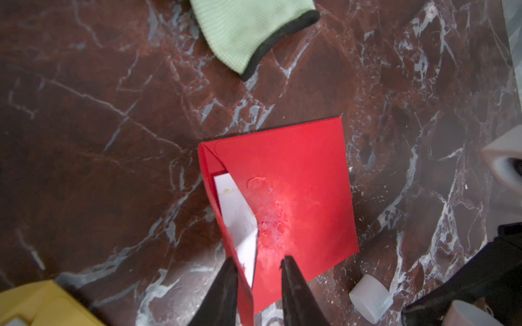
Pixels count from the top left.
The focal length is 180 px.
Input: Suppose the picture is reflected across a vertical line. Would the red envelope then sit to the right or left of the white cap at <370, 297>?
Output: right
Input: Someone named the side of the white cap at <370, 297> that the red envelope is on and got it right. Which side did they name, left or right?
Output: left
